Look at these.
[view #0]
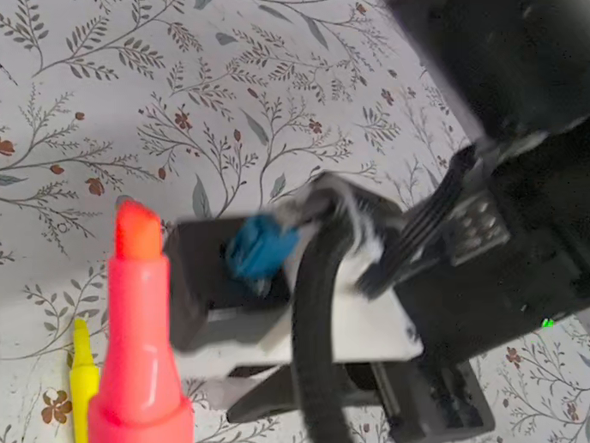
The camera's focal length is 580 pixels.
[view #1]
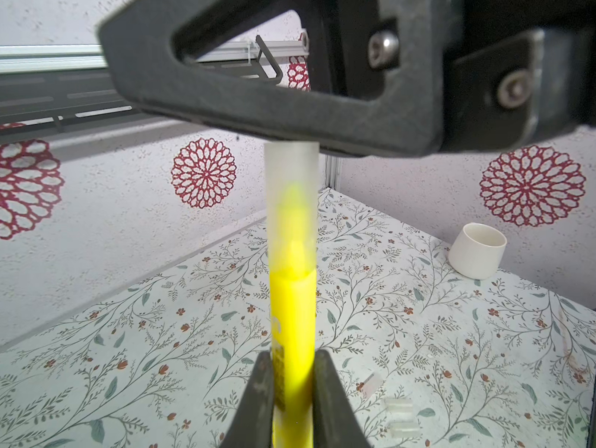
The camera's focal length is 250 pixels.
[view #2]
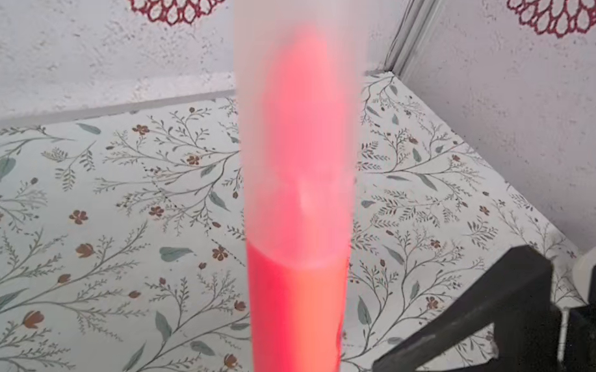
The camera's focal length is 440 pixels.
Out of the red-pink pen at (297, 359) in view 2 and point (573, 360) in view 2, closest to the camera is the red-pink pen at (297, 359) in view 2.
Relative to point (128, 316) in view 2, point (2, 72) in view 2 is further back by 4.6 inches.
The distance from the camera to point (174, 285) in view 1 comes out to 22.2 inches.
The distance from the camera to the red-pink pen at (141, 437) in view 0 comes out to 2.8 inches.
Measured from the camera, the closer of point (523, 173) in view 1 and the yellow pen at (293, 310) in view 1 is the yellow pen at (293, 310) in view 1.
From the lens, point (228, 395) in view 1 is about 15.2 inches away.
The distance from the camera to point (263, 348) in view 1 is 17.5 inches.
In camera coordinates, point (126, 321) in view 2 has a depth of 14.8 inches.
